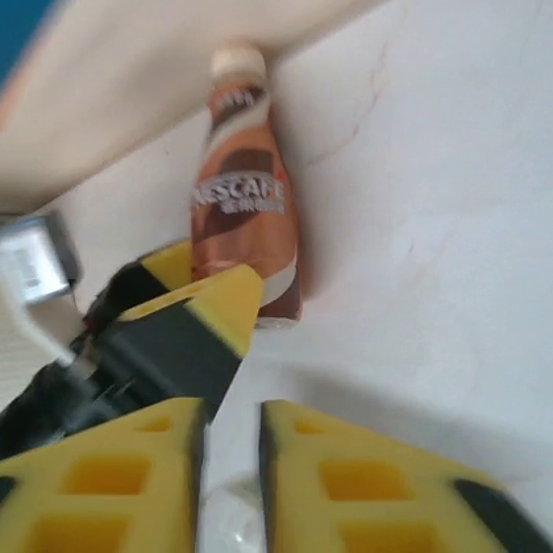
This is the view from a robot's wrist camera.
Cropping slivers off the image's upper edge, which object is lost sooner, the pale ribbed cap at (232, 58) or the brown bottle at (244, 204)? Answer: the pale ribbed cap
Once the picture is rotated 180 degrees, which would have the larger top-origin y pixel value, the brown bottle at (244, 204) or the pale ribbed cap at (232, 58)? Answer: the pale ribbed cap
